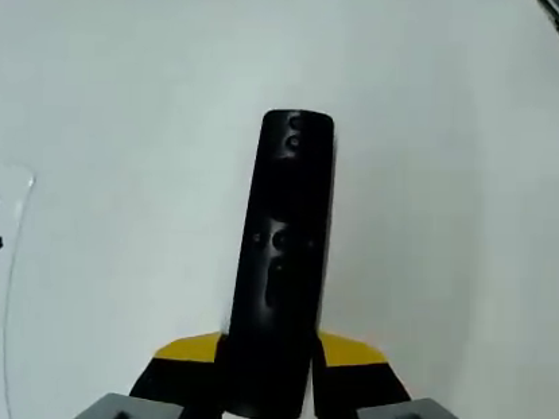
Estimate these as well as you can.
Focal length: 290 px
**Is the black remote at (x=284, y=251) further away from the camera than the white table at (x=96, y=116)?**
Nope.

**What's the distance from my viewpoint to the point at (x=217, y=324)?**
I'd estimate 12.8 centimetres.

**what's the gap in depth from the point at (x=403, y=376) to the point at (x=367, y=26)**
Close to 5.5 centimetres.

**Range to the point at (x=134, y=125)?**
Roughly 15.2 centimetres from the viewpoint.

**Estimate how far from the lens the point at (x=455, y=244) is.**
Roughly 13.9 centimetres.

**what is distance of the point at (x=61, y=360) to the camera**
Roughly 11.6 centimetres from the viewpoint.

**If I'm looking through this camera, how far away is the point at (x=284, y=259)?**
That's 11.6 centimetres.

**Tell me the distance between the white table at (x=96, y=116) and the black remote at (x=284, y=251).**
Estimated: 15.1 centimetres.

